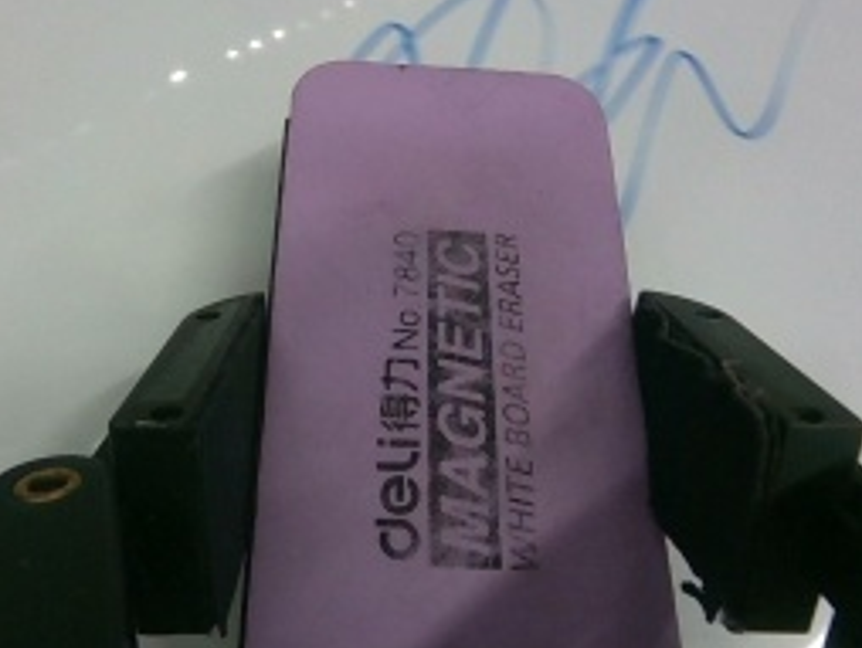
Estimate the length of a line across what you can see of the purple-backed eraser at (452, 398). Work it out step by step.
Actual size ≈ 4.3 cm
Edges: (269, 398), (636, 398)
Size in pixels = 636 - 269 = 367 px
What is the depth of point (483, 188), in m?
0.10
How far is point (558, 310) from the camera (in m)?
0.09
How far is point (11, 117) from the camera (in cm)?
14.4
